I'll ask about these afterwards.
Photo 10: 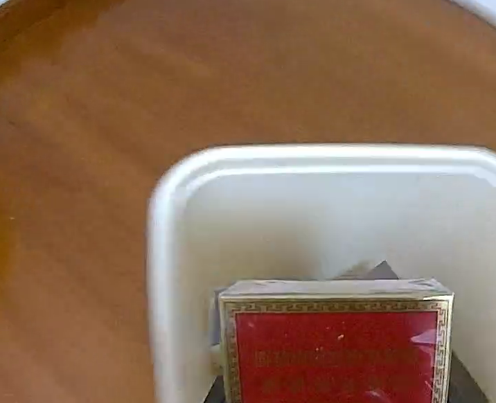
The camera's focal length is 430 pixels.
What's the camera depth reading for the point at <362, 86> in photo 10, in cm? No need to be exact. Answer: That's 65 cm.
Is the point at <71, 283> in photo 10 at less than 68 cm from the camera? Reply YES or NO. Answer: YES
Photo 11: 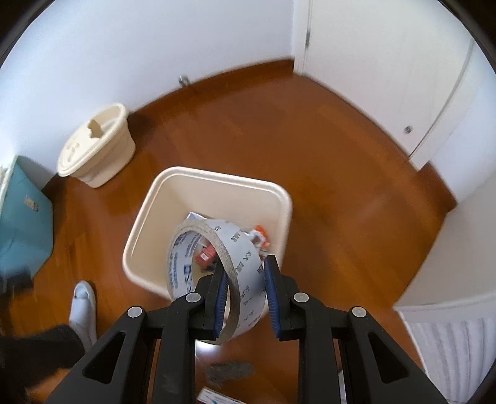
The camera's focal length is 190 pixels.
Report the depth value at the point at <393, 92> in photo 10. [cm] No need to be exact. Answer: Looks like 65 cm.
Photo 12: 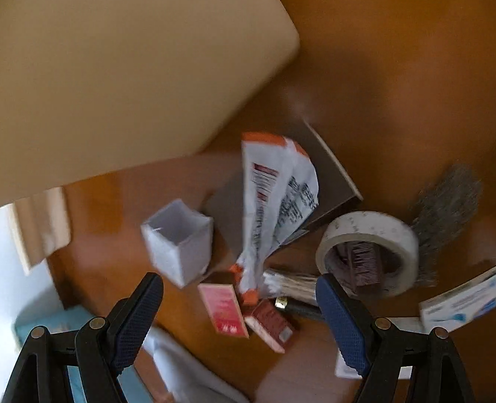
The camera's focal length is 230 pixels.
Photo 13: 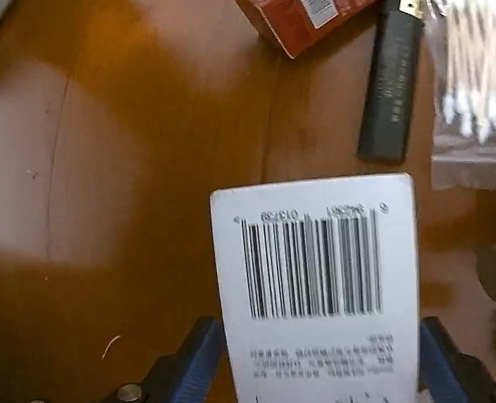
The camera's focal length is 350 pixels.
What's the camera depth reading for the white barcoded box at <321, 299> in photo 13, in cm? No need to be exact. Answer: Roughly 10 cm from the viewpoint.
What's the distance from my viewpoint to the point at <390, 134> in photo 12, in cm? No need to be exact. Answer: 19 cm.
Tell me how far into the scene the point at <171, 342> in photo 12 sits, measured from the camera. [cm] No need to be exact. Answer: Close to 45 cm.
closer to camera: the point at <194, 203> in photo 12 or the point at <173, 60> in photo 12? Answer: That would be the point at <173, 60> in photo 12.
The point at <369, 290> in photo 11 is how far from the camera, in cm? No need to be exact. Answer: The depth is 48 cm.
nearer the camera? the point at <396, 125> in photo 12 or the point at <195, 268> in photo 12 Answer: I'd say the point at <396, 125> in photo 12.
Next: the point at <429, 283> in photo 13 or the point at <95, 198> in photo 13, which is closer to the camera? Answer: It's the point at <429, 283> in photo 13.
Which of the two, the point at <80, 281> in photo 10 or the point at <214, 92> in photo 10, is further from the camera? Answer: The point at <214, 92> in photo 10 is the more distant one.
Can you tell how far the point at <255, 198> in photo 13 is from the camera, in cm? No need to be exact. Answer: The camera is 10 cm from the point at <255, 198> in photo 13.
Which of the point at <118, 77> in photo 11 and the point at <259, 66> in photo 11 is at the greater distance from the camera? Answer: The farther one is the point at <259, 66> in photo 11.
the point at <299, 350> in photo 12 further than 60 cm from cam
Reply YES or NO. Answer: NO
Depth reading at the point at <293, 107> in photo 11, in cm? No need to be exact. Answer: Approximately 83 cm.
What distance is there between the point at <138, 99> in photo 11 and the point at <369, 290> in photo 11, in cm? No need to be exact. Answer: Around 130 cm.
